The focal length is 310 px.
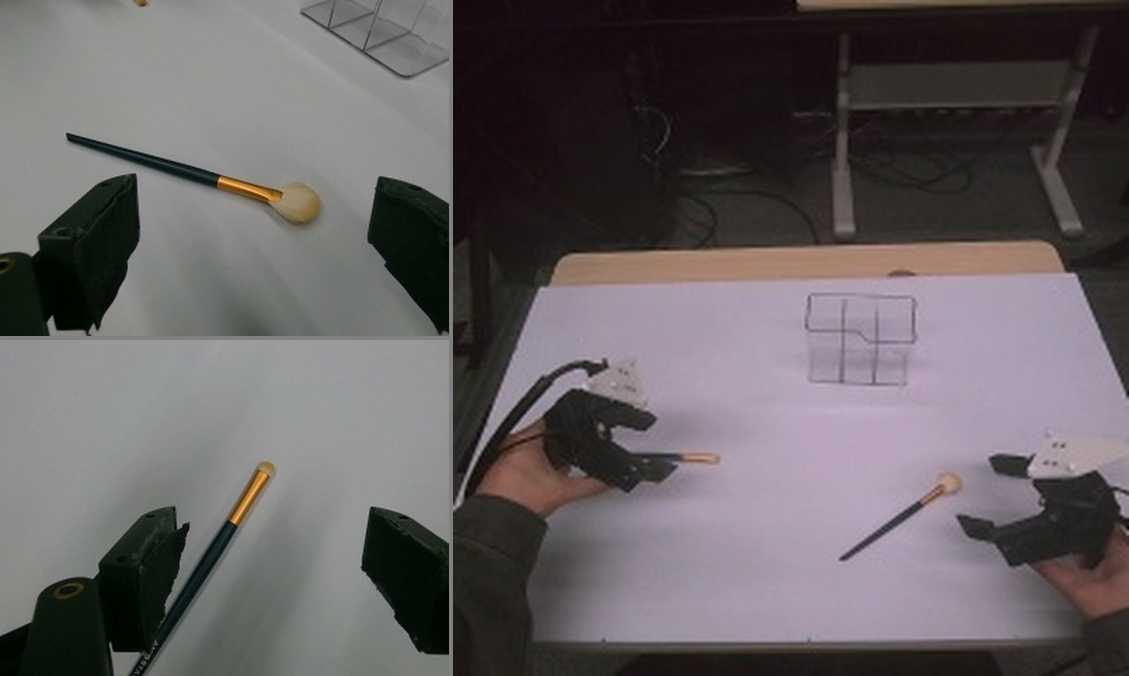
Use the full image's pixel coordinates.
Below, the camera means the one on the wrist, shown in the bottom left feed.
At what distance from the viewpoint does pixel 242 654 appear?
158 millimetres

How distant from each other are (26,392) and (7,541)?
102mm

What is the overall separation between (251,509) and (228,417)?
0.064 m

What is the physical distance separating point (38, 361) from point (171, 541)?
20.5 centimetres

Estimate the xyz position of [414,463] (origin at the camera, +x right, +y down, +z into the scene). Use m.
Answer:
(0.116, -0.027, 0.177)

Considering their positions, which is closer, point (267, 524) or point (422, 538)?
point (422, 538)

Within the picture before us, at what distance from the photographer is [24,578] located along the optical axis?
180mm

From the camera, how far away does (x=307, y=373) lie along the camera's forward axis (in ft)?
0.658

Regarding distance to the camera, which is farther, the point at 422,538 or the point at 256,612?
the point at 256,612

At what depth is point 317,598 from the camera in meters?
0.162

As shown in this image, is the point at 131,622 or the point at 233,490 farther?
the point at 233,490

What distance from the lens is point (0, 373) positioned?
8.72 inches

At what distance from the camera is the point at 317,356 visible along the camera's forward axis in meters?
0.203

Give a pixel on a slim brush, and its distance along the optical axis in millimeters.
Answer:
(229, 529), 175 millimeters

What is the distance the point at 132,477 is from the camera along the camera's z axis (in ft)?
0.628

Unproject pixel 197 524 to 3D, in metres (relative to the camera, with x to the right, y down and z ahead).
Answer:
(-0.016, 0.009, 0.180)

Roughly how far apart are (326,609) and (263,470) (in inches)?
3.40

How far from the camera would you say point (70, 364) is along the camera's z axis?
219mm
